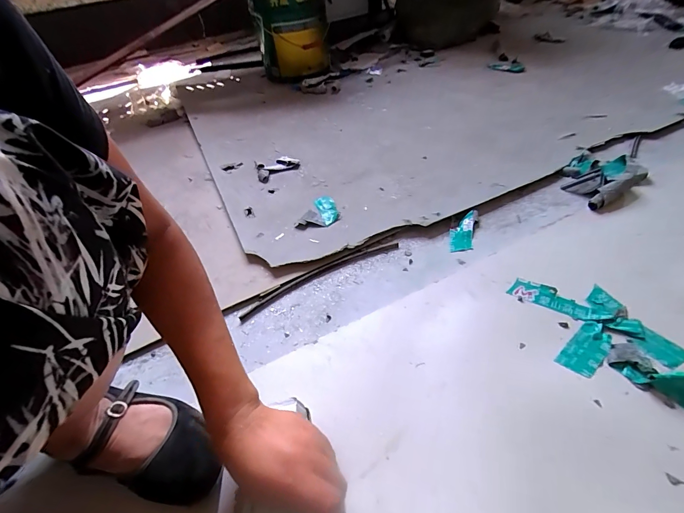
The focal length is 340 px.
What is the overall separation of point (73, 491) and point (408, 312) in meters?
0.484

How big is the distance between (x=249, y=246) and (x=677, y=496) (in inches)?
25.91

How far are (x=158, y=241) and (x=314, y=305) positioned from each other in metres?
0.282

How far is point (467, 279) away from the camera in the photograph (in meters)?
0.561

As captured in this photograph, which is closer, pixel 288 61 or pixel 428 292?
pixel 428 292

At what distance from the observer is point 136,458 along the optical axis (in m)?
0.370

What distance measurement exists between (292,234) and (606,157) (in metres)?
0.721

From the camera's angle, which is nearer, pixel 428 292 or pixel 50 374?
pixel 50 374

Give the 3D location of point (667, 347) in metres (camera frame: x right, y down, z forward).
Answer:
(0.428, 0.120, 0.444)

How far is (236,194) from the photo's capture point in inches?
31.16

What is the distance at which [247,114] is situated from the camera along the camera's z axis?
1.174 m

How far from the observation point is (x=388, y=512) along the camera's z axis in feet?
1.164

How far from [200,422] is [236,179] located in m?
0.602

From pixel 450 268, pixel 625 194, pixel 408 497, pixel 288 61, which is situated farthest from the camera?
pixel 288 61

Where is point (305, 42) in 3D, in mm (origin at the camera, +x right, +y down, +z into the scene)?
(-137, -816, 1287)

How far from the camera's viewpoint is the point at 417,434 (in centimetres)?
40.8

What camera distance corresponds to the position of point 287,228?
2.237ft

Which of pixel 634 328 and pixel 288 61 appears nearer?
pixel 634 328

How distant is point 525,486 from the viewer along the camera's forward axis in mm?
354

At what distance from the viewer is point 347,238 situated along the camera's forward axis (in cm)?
63.5

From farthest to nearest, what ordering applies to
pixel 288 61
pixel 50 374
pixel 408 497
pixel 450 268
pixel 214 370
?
pixel 288 61 → pixel 450 268 → pixel 408 497 → pixel 214 370 → pixel 50 374

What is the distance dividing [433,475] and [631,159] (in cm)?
79.6

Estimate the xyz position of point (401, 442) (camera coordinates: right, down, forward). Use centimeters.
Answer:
(7.1, 22.2, 40.3)
